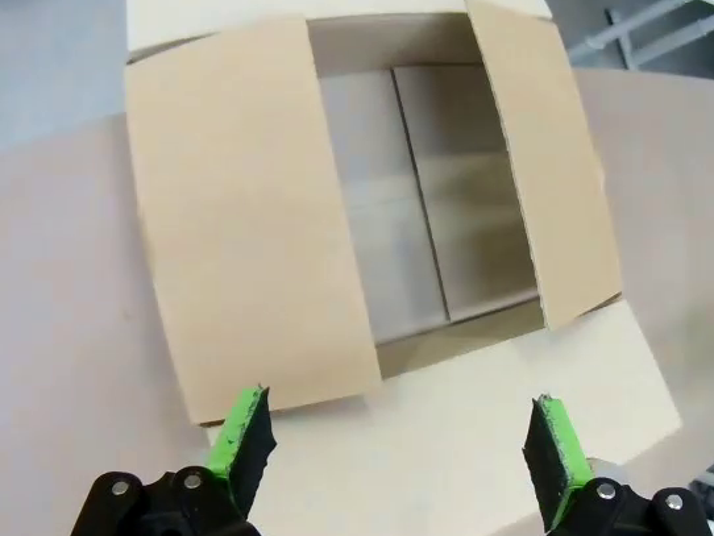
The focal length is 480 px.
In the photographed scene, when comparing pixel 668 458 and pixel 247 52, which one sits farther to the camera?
pixel 668 458

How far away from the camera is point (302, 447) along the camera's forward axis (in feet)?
1.02

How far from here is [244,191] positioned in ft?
0.92

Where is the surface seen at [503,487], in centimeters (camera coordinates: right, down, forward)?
(12.3, 18.5, 36.0)

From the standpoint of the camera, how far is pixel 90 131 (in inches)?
14.23

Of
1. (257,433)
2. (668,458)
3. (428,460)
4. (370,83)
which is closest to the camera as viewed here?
(257,433)

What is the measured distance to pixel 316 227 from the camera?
290 millimetres

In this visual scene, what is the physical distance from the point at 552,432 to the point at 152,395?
1.161 feet

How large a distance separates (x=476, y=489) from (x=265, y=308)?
0.23m

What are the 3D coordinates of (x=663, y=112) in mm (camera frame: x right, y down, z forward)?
(455, -238, 586)

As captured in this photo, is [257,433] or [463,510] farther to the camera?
[463,510]

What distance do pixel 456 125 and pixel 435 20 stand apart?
0.13 m

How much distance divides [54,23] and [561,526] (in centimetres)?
147.7

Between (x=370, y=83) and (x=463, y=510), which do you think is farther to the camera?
(x=370, y=83)

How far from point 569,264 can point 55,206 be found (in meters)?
0.42

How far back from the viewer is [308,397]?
293mm

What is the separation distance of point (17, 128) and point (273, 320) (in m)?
1.14

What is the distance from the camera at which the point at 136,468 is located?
367mm

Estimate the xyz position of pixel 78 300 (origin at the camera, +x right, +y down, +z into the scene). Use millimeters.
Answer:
(-236, 26, 358)

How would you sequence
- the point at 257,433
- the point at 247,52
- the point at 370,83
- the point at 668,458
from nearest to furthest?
the point at 257,433
the point at 247,52
the point at 370,83
the point at 668,458

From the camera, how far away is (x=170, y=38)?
0.27 meters

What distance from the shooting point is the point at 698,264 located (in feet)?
1.98

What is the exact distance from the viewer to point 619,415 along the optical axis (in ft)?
1.16
